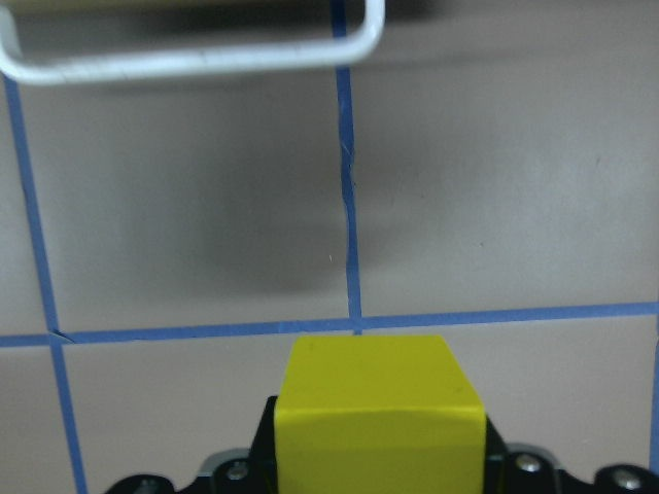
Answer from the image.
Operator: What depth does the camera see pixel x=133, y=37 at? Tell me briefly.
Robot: Maybe 34.0 centimeters.
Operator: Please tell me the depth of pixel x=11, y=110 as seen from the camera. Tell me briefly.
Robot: Looks like 34.9 centimeters.
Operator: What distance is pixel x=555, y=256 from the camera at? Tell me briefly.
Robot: It's roughly 35.8 centimeters from the lens.
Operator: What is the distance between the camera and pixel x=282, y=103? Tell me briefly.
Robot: It's roughly 34.5 centimeters from the lens.
